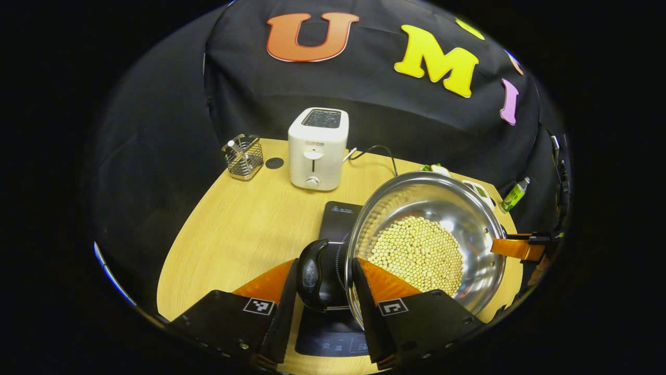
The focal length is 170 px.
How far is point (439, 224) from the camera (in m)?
0.24
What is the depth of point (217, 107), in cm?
45.5
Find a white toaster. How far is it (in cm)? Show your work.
Position in the image: (320, 126)
Edges: (288, 144), (344, 151)
Size in pixels = √((344 − 288)² + (151 − 144)²) = 56 px
Real size ≈ 10.9 cm
Depth = focal length × real size ÷ size in pixels = 170 × 10.9 ÷ 56 = 33.1 cm
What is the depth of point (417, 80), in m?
0.39
